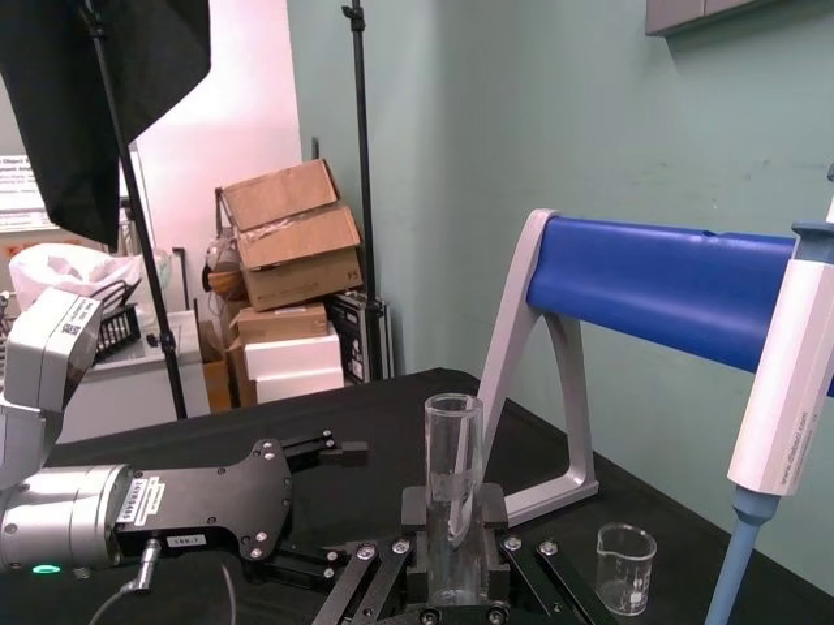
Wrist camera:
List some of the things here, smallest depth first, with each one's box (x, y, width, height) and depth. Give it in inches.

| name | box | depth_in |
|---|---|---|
| glass beaker | [596, 523, 61, 93] | 15.0 |
| black softbox | [0, 0, 210, 246] | 39.8 |
| black plastic crate | [94, 303, 48, 60] | 46.7 |
| white plastic bag | [9, 243, 133, 68] | 50.0 |
| cardboard box | [223, 159, 116, 71] | 66.9 |
| white box | [245, 323, 96, 57] | 67.5 |
| white box | [255, 367, 89, 37] | 67.5 |
| cardboard box | [232, 302, 95, 42] | 68.7 |
| cardboard box | [237, 204, 123, 66] | 69.8 |
| cardboard box | [244, 249, 118, 62] | 71.3 |
| cardboard box | [225, 339, 32, 69] | 71.9 |
| cardboard box | [219, 299, 31, 50] | 82.3 |

